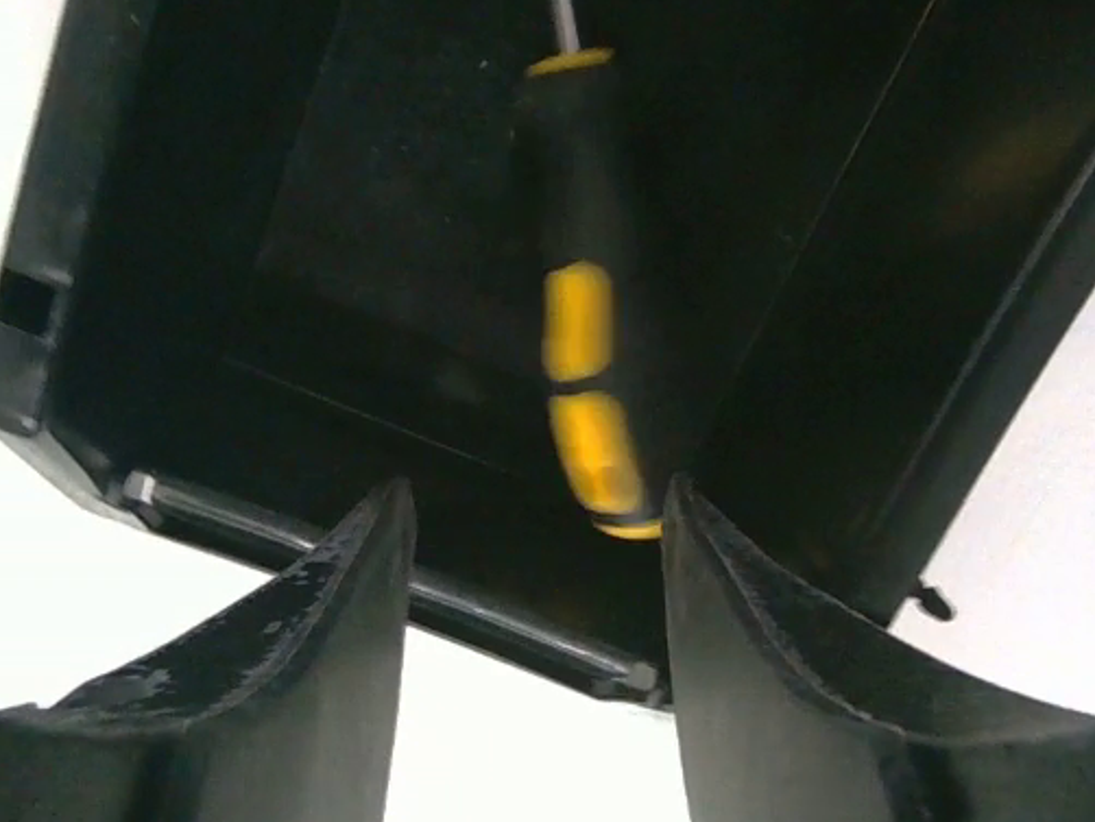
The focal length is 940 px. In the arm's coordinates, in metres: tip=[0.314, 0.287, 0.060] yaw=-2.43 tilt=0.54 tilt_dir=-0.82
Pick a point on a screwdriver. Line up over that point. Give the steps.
Screwdriver: at (570, 125)
Spot straight below the gripper: (545, 401)
Error right in the picture ≈ 0.004 m
Error up in the picture ≈ 0.055 m
Picture right, in the arm's axes = (cos(yaw), sin(yaw)) = (cos(-2.43), sin(-2.43)) = (-0.757, -0.653)
Picture up, in the arm's axes = (-sin(yaw), cos(yaw)) = (0.653, -0.757)
Move = error right × picture right + error up × picture up = 0.004 × (-0.757, -0.653) + 0.055 × (0.653, -0.757) = (0.033, -0.044) m
New position = tip + move = (0.314, 0.287) + (0.033, -0.044) = (0.347, 0.243) m
Distance to move = √(0.033² + (-0.044)²) = 0.055 m
Lined up already (within 0.02 m)? 0.055 ≥ 0.02, so no
